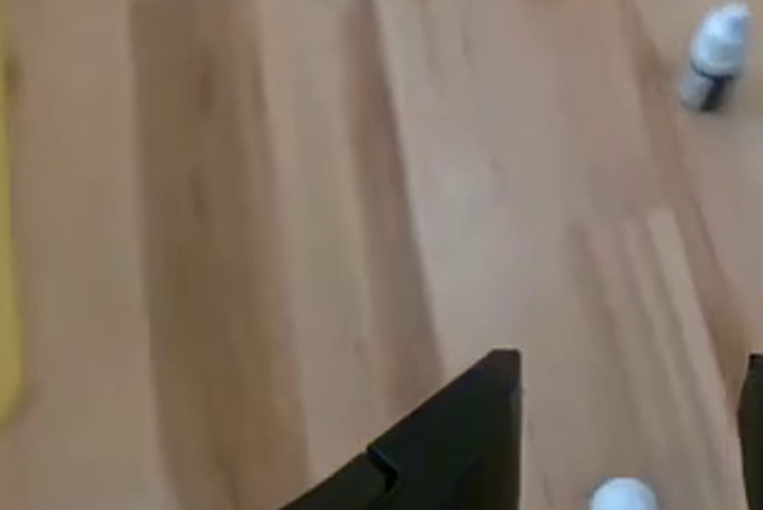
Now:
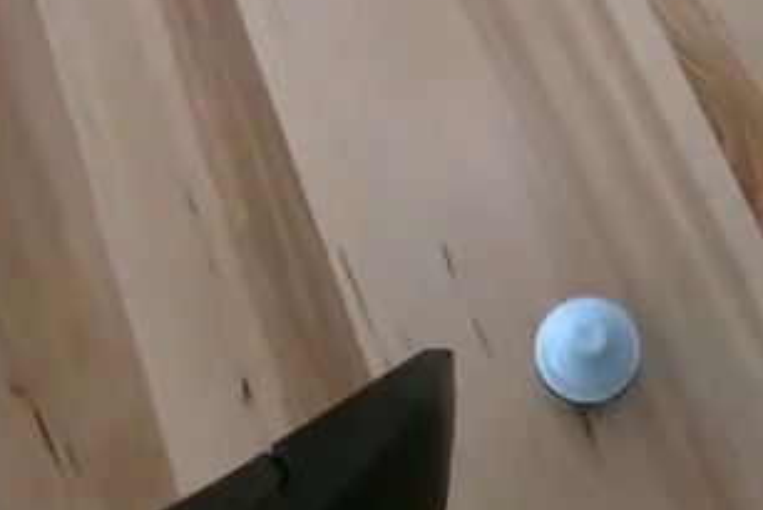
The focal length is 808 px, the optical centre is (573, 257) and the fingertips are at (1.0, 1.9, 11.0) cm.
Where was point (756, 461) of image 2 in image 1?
out of view
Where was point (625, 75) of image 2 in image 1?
[667, 320]
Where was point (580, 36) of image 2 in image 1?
[641, 287]
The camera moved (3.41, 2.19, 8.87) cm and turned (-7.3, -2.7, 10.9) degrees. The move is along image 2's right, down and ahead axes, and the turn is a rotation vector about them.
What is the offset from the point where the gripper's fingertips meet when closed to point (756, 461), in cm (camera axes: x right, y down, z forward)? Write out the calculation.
Match in image 1: out of view, so can't triangulate
Depth by eye ≈ 16.9 cm
Right of the camera = (x - centre x) × depth / focal length = (756 - 573) × 16.9 / 808 = 3.8 cm
Down from the camera = (y - centre y) × depth / focal length = (461 - 257) × 16.9 / 808 = 4.3 cm
Offset = (right, down, depth) - fingertips = (3.8, 4.3, 16.9) - (1.0, 1.9, 11.0) = (2.8, 2.4, 5.9) cm
Between the fingers? no
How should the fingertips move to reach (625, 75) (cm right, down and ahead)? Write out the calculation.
Match in image 1: (667, 320)
Lens distortion: small
Without the rotation = (667, 320) rotated by (7.3, 2.7, -10.9) degrees = (706, 195)
Shift in y = 195 - 75 = 120 px
Pixels from centre = 195 - 257 = -62 px
Depth = (focal length × move down - pixels from centre × move ahead) / shift = (808 × 2.19 - (-62) × 8.87) / 120 = (1769.52 - (-549.94)) / 120 = 2319.46 / 120 = 19.3 cm
Right of the camera = (x - centre x) × depth / focal length = (625 - 573) × 19.3 / 808 = 1.2 cm
Down from the camera = (y - centre y) × depth / focal length = (75 - 257) × 19.3 / 808 = -4.3 cm
Offset = (right, down, depth) - fingertips = (1.2, -4.3, 19.3) - (1.0, 1.9, 11.0) = (0.2, -6.2, 8.3) cm
Between the fingers? no
